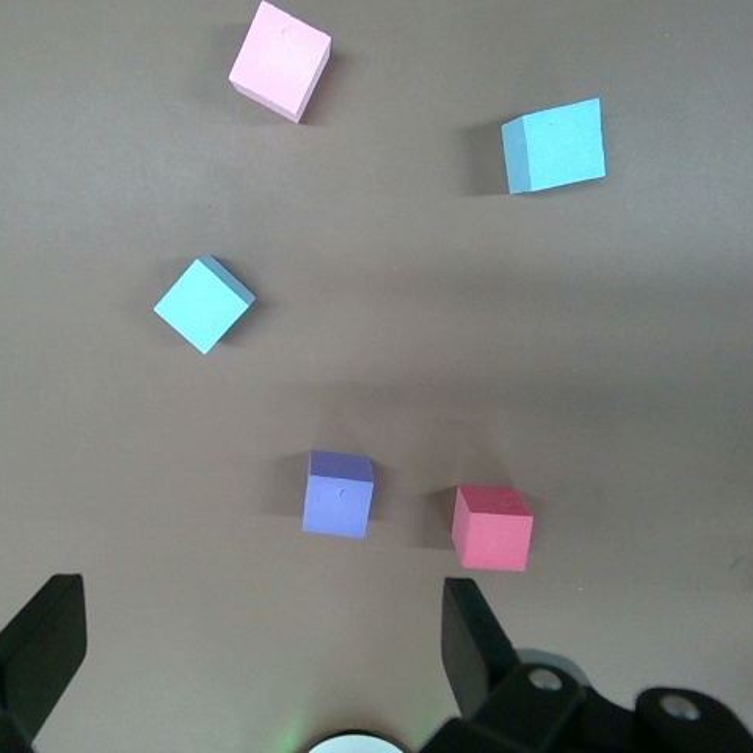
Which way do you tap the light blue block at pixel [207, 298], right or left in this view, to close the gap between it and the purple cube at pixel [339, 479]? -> right
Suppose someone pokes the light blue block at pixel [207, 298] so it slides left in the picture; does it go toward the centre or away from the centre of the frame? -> away from the centre
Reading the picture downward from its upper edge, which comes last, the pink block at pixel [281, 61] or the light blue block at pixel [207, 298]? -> the light blue block
